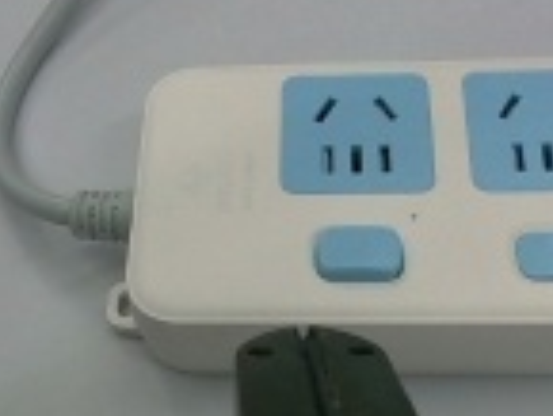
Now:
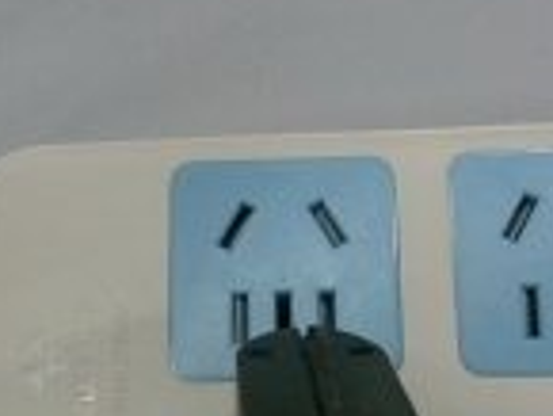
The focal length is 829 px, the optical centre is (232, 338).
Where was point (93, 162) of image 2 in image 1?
[231, 77]
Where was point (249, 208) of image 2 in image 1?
[334, 100]
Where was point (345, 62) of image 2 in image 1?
[390, 61]
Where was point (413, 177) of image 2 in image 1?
[440, 85]
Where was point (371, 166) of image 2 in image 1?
[412, 78]
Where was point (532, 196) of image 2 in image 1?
[517, 96]
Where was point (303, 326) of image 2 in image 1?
[369, 165]
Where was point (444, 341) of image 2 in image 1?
[462, 173]
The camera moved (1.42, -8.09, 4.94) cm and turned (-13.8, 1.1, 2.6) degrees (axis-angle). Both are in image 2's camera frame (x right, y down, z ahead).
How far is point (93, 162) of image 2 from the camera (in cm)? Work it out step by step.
Same point in image 1: (231, 77)
Lens distortion: small
Corrected for the turn = (231, 77) rotated by (13.8, -1.1, -2.6) degrees = (196, -165)
Disparity in y = -165 - 162 = -327 px
Pixels from centre = -165 - 338 = -503 px
Depth = (focal length * move down - pixels from centre * move ahead) / disparity = (829 * (-8.09) - (-503) * 4.94) / (-327) = (-6706.61 - (-2484.82)) / (-327) = -4221.79 / (-327) = 12.9 cm
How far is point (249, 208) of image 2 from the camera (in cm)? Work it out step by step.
Same point in image 1: (334, 100)
Lens distortion: small
Corrected for the turn = (334, 100) rotated by (13.8, -1.1, -2.6) degrees = (311, -141)
Disparity in y = -141 - 208 = -349 px
Pixels from centre = -141 - 338 = -479 px
Depth = (focal length * move down - pixels from centre * move ahead) / disparity = (829 * (-8.09) - (-479) * 4.94) / (-349) = (-6706.61 - (-2366.26)) / (-349) = -4340.35 / (-349) = 12.4 cm
